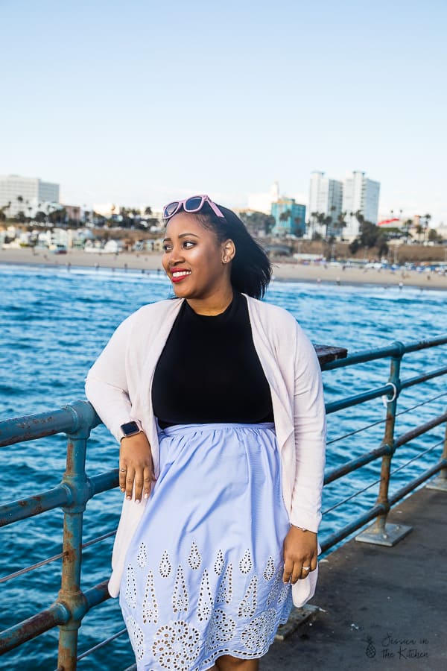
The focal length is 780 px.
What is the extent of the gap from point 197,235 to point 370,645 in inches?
71.8

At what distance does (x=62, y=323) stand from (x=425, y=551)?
35713 mm

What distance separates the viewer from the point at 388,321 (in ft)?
143

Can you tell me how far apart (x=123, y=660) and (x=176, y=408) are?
530cm

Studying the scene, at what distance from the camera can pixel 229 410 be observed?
1940 millimetres

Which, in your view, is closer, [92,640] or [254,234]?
[254,234]

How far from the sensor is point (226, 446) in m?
1.90

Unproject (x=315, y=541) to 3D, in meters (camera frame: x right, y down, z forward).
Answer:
(0.24, 0.53, 1.98)

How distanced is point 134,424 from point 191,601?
45cm

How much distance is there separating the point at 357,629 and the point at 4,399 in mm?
16654

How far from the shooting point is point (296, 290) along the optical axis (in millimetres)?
65312

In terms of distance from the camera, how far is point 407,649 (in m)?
2.89

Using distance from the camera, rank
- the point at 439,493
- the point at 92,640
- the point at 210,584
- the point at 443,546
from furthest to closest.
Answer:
the point at 92,640 → the point at 439,493 → the point at 443,546 → the point at 210,584

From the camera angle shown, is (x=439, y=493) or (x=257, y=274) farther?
(x=439, y=493)

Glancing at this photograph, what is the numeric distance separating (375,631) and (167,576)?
1.53 m

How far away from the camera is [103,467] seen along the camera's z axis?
1212 cm

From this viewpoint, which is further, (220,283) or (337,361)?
(337,361)

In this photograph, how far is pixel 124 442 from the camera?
1945mm

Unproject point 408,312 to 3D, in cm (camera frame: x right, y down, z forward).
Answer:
(1189, -146, 4981)

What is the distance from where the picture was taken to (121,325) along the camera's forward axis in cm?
198

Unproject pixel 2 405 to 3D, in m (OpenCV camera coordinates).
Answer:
(-5.09, 1.62, 17.86)

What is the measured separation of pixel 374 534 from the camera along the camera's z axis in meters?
4.02

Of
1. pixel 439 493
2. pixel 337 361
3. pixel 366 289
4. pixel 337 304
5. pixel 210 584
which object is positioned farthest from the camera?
pixel 366 289
